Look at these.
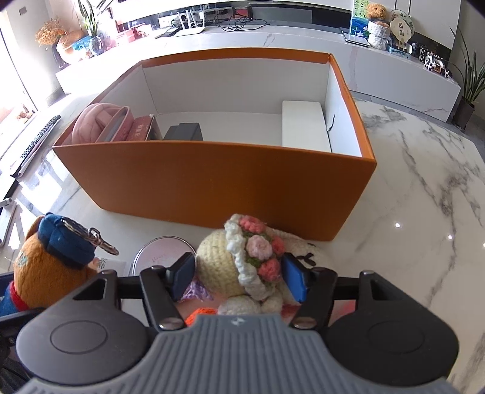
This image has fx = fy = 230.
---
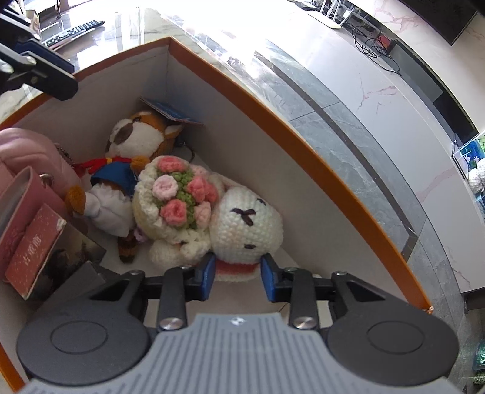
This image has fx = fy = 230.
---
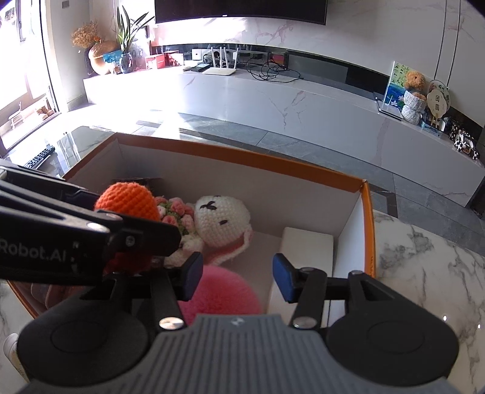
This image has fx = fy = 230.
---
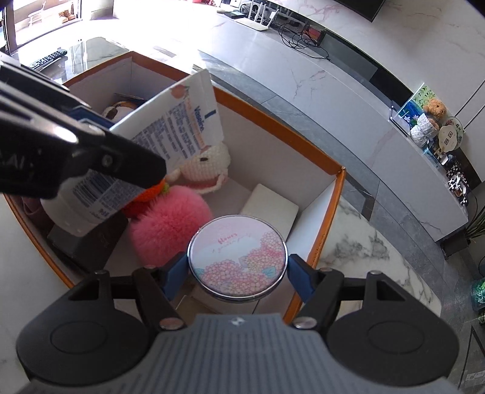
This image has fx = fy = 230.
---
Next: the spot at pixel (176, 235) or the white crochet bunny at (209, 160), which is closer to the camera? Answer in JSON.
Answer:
{"answer": "spot at pixel (176, 235)"}
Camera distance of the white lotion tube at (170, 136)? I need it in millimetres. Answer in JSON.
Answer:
{"answer_mm": 113}
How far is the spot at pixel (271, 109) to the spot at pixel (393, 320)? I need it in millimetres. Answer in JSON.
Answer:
{"answer_mm": 1231}
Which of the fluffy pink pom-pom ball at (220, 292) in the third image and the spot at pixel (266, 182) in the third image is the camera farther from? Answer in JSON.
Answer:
{"answer": "spot at pixel (266, 182) in the third image"}
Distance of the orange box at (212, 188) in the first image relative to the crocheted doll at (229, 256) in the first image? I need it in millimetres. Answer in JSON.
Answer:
{"answer_mm": 66}
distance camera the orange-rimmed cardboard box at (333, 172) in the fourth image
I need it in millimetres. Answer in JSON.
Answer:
{"answer_mm": 211}
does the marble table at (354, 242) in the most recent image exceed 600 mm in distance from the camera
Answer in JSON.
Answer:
{"answer": false}
